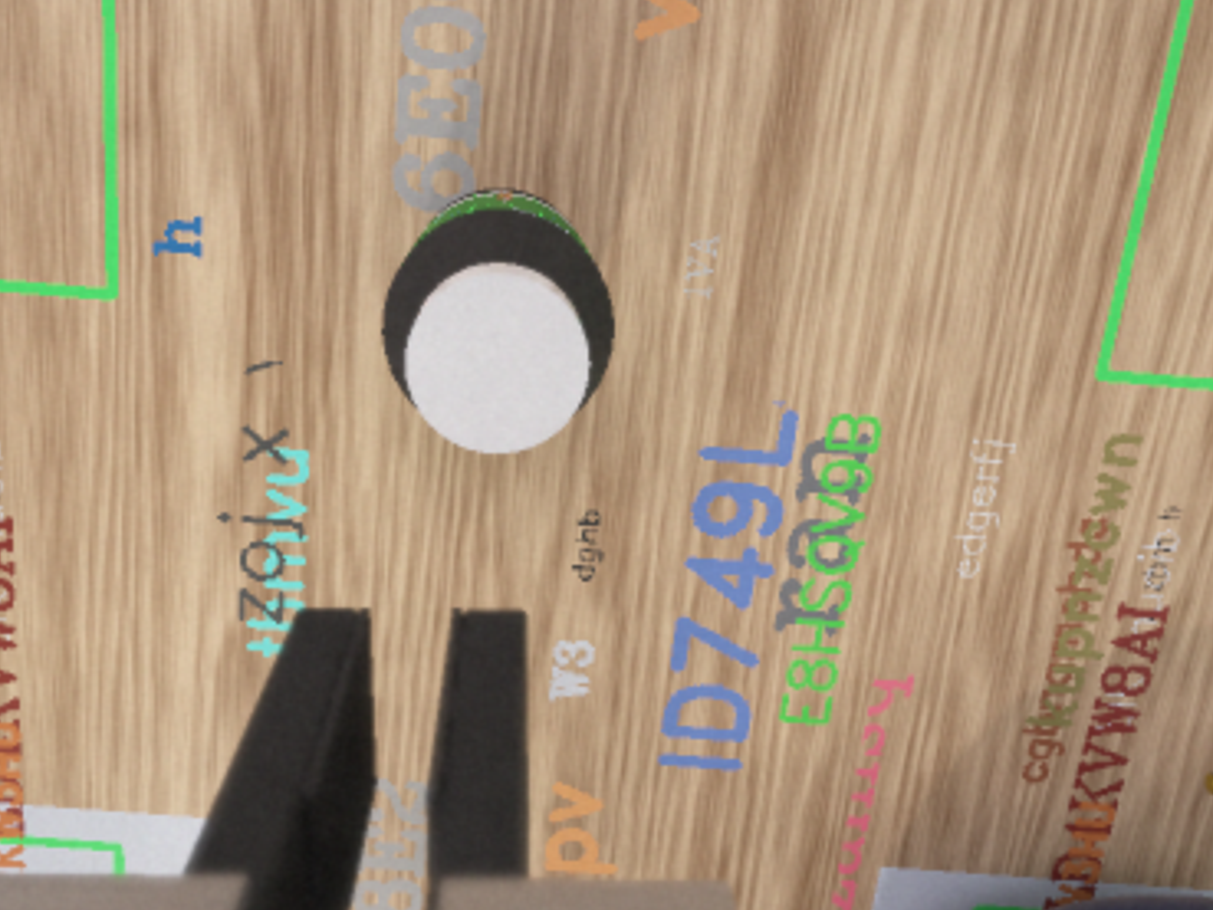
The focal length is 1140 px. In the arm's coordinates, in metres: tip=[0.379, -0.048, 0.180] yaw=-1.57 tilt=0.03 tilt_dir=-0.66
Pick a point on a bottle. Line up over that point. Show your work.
Bottle: pixel (498, 323)
Where the gripper would land: (455, 428)
Gap right in the picture: about 0.007 m
Gap up in the picture: about 0.018 m
Picture right, in the arm's axes = (cos(yaw), sin(yaw)) = (cos(-1.57), sin(-1.57)) = (0.001, -1.000)
Picture up, in the arm's axes = (-sin(yaw), cos(yaw)) = (1.000, 0.001)
Move = gap right * picture right + gap up * picture up = 0.007 * (0.001, -1.000) + 0.018 * (1.000, 0.001) = (0.018, -0.007) m
Target = tip + move = (0.379, -0.048) + (0.018, -0.007) = (0.397, -0.055) m
Distance to move = sqrt(0.018^2 + (-0.007)^2) = 0.019 m
Already lined up (within 0.02 m)? 0.019 < 0.02, so yes
